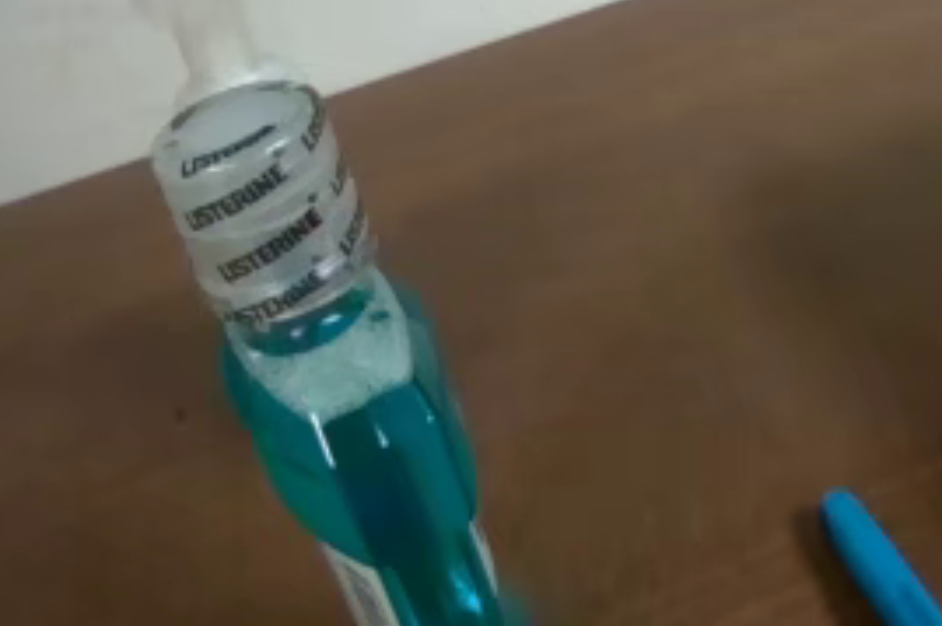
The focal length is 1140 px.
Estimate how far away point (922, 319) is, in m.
0.363
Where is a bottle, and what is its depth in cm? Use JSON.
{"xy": [330, 368], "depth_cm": 19.2}
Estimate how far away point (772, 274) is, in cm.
40.2
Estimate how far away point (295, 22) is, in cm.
61.4
